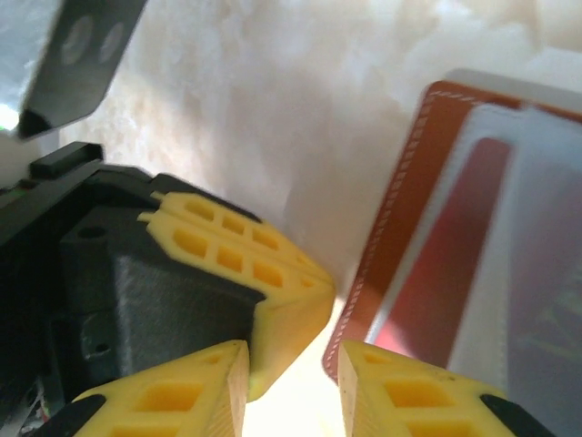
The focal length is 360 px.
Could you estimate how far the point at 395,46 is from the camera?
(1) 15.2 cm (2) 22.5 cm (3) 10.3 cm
3

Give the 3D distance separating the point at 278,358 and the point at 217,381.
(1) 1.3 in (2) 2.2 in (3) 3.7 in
1

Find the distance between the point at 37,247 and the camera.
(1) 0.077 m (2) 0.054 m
1

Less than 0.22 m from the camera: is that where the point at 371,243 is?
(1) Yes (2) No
1

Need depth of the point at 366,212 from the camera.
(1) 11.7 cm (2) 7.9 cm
1

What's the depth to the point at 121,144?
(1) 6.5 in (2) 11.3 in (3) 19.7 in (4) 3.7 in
2

